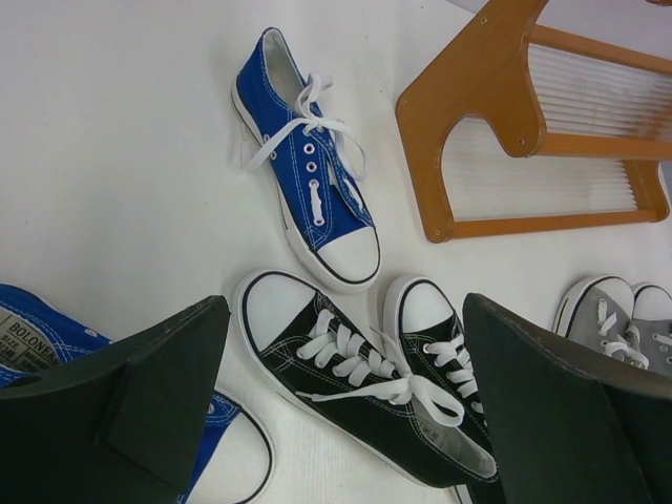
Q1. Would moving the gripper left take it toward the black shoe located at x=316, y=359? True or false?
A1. True

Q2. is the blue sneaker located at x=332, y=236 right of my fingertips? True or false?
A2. False

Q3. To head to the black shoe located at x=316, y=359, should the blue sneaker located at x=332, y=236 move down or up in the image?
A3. down

